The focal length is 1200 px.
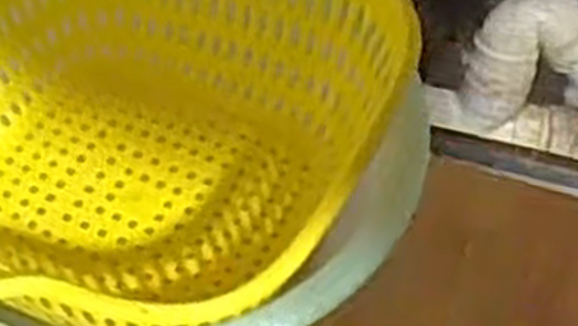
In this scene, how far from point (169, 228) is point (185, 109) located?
70mm

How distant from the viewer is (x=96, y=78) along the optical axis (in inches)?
20.98

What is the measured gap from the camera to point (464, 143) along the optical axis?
1.355 meters

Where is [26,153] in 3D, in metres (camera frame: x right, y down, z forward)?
(-0.111, -0.004, 0.506)

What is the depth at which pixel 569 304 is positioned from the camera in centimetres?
51.3

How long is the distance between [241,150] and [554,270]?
0.146 m

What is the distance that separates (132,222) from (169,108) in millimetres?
68

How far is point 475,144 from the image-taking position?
1358 millimetres

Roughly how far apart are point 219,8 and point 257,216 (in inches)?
3.75

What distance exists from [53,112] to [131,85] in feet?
0.121

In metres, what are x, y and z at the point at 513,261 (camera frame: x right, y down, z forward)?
(0.098, 0.043, 0.528)

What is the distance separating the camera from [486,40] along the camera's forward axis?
4.412ft

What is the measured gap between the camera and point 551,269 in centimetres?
52.5

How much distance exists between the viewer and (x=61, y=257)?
0.470 metres

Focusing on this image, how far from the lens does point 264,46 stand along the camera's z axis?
520 millimetres

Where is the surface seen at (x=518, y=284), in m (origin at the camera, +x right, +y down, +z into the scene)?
(0.099, 0.052, 0.521)

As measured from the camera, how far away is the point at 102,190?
496 mm
